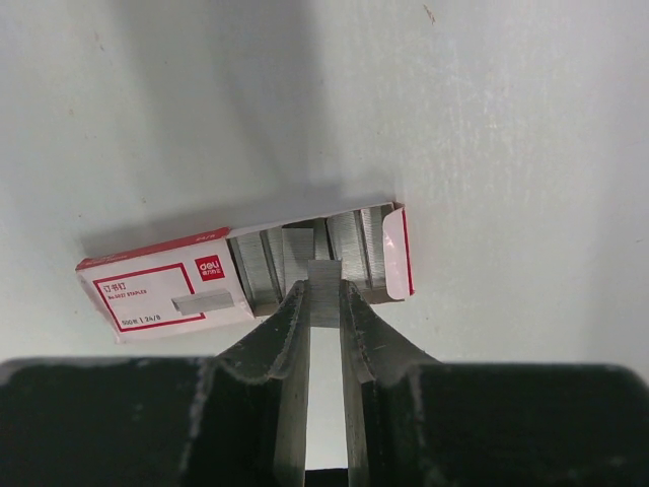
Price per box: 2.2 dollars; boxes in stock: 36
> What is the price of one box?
One box costs 2.2 dollars.
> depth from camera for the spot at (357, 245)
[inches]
6.3 in
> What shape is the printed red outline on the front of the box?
The printed red outline is a rectangle.
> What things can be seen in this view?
Open staple box, staple strips, gripper fingers, pale surface
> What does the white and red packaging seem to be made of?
It seems to be made of thin cardboard.
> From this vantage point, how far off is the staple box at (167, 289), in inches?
6.4 in
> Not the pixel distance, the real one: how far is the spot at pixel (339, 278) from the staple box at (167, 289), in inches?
2.8 in
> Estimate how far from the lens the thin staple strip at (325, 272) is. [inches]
5.9 in
